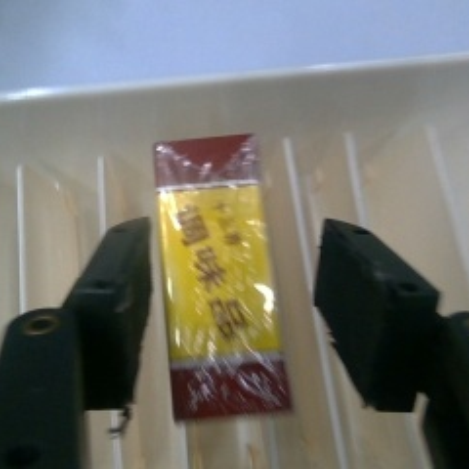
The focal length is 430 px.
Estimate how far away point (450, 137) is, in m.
0.176
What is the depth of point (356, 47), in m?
0.248
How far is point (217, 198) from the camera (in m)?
0.092
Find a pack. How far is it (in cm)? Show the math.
Location: (223, 272)
Edges: (206, 140), (233, 414)
Apparent size = √((233 − 206)² + (414 − 140)²) = 275 px
True size ≈ 5.8 cm
Depth = focal length × true size / apparent size = 430 × 5.8 / 275 = 9.1 cm
